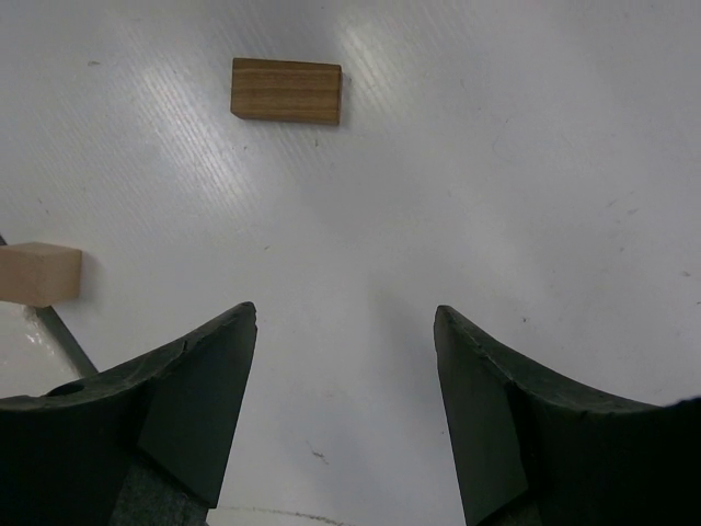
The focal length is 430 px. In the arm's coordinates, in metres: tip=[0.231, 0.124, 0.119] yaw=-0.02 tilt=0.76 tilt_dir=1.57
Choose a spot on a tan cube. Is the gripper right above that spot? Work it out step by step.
Tan cube: pixel (39, 273)
Spot straight below the gripper: (357, 269)
Gap right in the picture ≈ -0.175 m
Gap up in the picture ≈ 0.001 m
Picture right, in the arm's axes = (cos(yaw), sin(yaw)) = (cos(-0.02), sin(-0.02)) = (1.000, -0.020)
Picture up, in the arm's axes = (-sin(yaw), cos(yaw)) = (0.020, 1.000)
Move = gap right × picture right + gap up × picture up = -0.175 × (1.000, -0.020) + 0.001 × (0.020, 1.000) = (-0.175, 0.004) m
Goal = tip + move = (0.231, 0.124) + (-0.175, 0.004) = (0.056, 0.128) m
Distance to move = √((-0.175)² + 0.004²) = 0.175 m
Lined up (within 0.02 m)? 0.175 ≥ 0.02, so no
